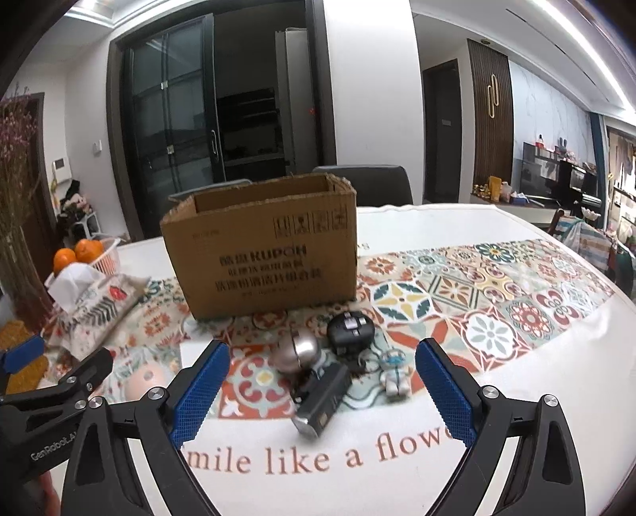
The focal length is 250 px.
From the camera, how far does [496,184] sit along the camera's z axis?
6.423 ft

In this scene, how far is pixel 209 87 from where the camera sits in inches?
42.70

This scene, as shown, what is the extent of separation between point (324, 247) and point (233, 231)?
0.104 m

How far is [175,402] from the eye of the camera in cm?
6.2

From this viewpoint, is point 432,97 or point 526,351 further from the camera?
point 432,97

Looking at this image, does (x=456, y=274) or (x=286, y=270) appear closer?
(x=286, y=270)

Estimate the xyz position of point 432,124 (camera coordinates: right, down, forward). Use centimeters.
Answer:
(163.8, -219.9, 286.4)

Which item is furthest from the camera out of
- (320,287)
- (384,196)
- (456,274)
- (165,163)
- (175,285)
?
(165,163)

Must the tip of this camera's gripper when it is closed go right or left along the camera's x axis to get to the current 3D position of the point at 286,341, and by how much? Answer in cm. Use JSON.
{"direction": "left", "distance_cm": 3.7}

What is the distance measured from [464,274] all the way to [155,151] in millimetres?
1843

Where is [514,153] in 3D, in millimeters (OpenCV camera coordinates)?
(2343, -1461, 2013)

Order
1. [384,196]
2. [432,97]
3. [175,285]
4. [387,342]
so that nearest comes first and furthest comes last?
[387,342]
[175,285]
[384,196]
[432,97]

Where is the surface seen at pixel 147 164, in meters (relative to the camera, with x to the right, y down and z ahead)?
(-1.227, -0.765, 1.276)

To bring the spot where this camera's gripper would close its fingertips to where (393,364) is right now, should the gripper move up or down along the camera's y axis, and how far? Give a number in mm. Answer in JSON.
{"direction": "down", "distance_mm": 47}

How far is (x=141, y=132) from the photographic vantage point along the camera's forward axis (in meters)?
1.143

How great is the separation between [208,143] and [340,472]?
1.674 metres

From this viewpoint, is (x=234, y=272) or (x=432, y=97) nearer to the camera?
(x=234, y=272)

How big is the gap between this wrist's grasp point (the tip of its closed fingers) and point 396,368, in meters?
0.116

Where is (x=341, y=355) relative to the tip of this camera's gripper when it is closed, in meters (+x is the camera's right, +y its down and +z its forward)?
(0.020, 0.051, 0.121)

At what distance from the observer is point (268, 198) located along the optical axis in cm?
37.5

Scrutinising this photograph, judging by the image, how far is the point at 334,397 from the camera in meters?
0.188

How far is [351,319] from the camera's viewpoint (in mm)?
263

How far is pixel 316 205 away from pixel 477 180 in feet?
9.265

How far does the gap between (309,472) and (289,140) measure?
171.4cm

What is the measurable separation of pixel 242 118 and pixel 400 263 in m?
3.314

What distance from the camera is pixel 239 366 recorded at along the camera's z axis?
0.245 m

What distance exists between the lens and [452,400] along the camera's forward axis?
69 millimetres
